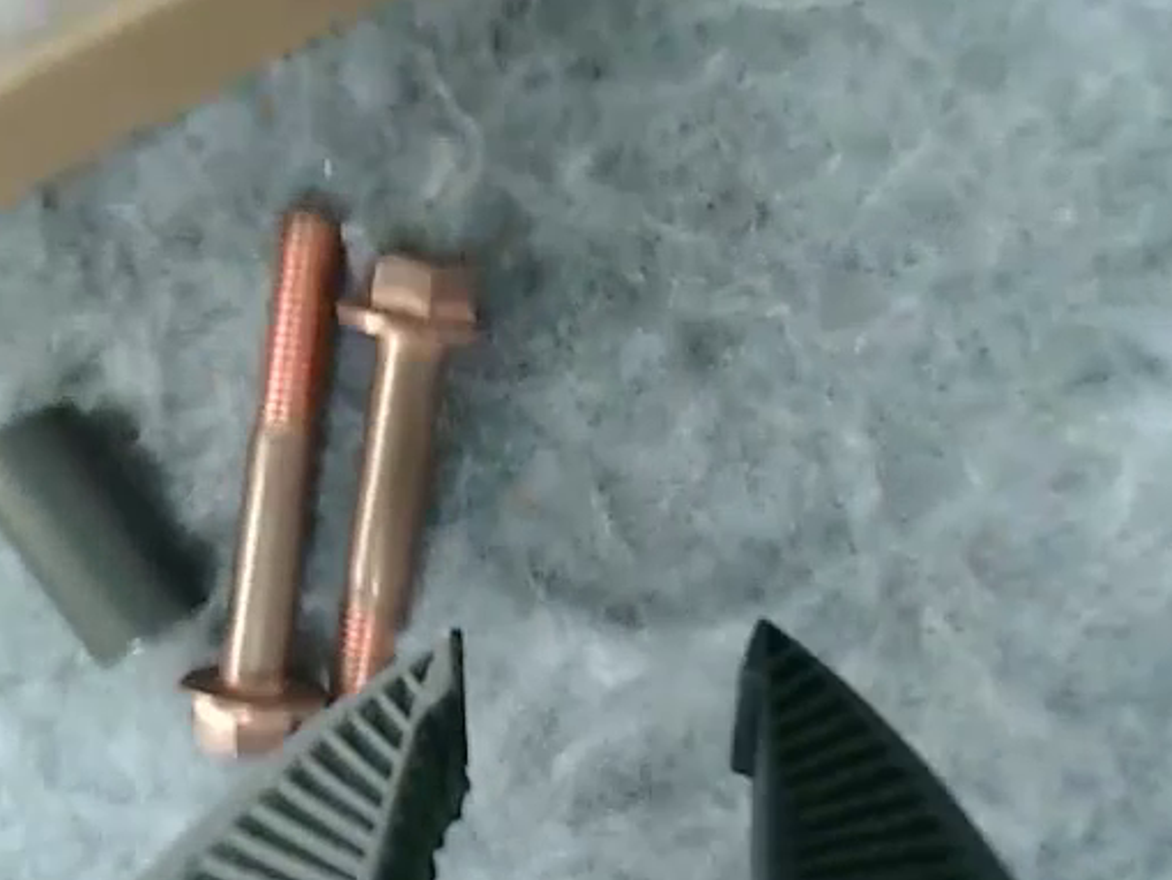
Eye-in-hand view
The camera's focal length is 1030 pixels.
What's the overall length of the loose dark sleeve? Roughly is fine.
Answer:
approximately 4 cm
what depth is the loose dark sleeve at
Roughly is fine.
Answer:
approximately 15 cm
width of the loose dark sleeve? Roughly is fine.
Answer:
approximately 2 cm
